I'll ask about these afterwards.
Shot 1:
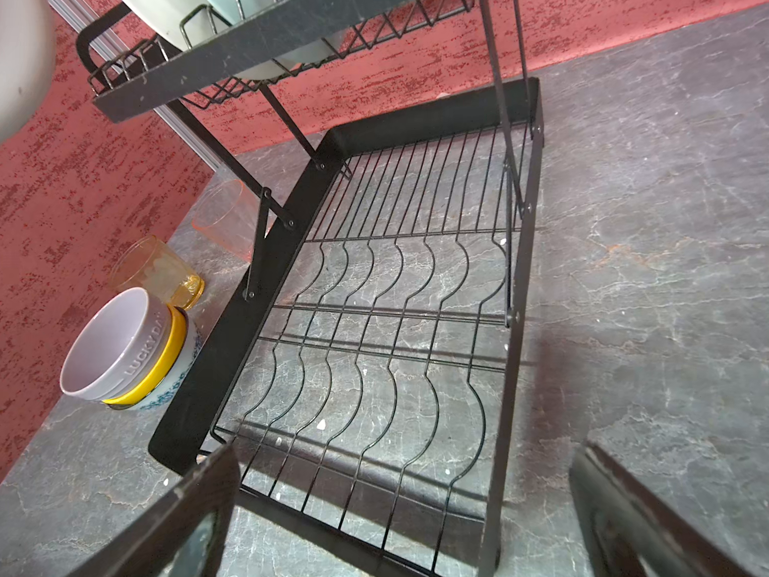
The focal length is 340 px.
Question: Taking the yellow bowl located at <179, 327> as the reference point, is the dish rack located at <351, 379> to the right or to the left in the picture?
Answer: right

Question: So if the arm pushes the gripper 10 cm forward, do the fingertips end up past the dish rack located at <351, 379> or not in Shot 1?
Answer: no

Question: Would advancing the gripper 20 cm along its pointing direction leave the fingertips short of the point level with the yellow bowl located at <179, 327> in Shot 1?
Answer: yes

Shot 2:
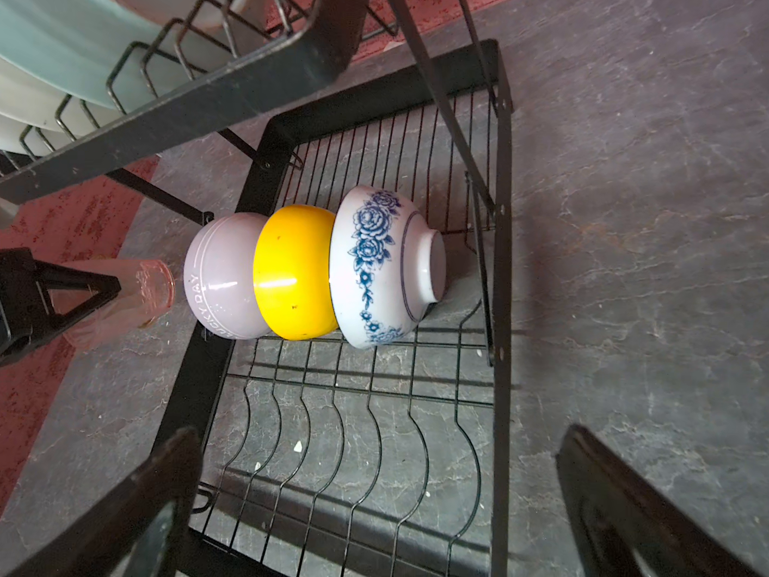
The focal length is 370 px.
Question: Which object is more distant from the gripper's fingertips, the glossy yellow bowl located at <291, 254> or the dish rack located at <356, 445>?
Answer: the dish rack

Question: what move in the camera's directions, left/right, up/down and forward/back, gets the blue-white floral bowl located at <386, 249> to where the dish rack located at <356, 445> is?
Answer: left 2.2 cm; down 15.1 cm; forward 6.8 cm

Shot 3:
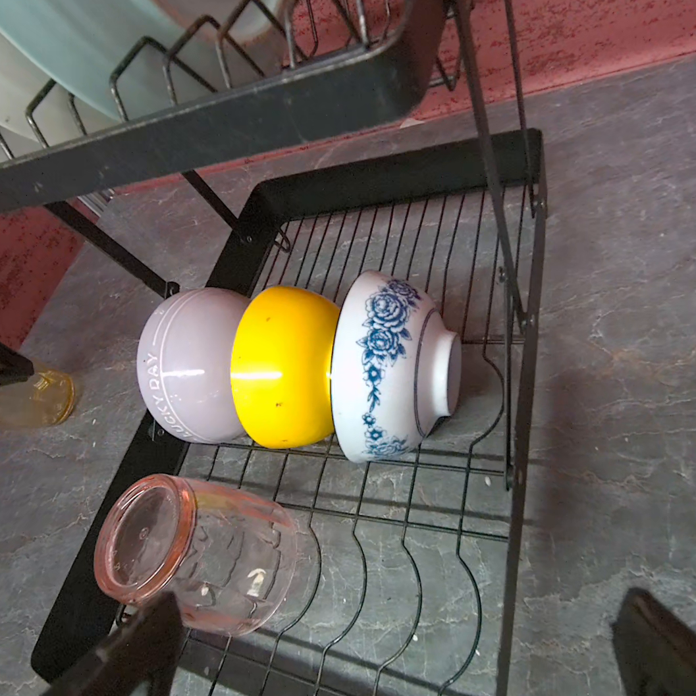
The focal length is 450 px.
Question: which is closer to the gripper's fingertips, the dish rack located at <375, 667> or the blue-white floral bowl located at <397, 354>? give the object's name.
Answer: the blue-white floral bowl

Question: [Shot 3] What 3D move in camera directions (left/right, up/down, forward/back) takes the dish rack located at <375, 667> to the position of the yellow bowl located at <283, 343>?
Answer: left 5.7 cm; up 18.5 cm; forward 0.2 cm

